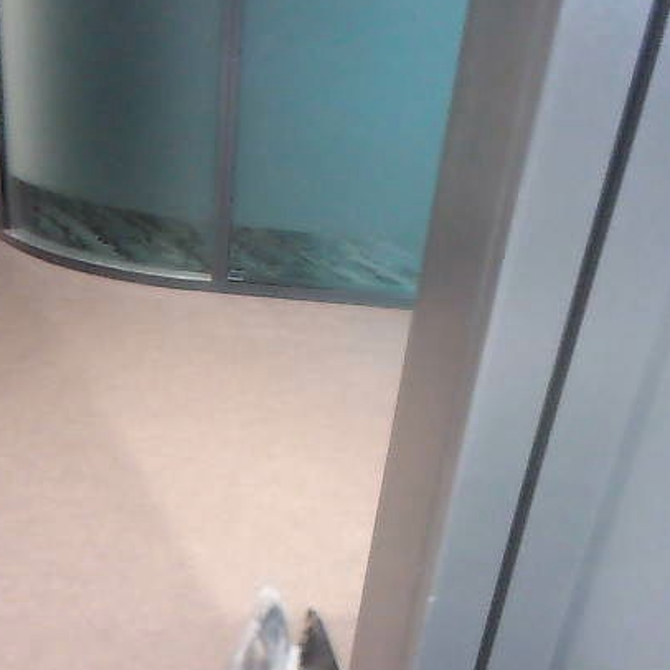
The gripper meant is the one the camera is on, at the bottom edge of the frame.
remaining TCP advance to the grey metal frame post at column 454, row 489 (inches) = 4.7
end effector lateral offset to the grey metal frame post at column 454, row 489 (inches; use signs: + is right) = 1.5
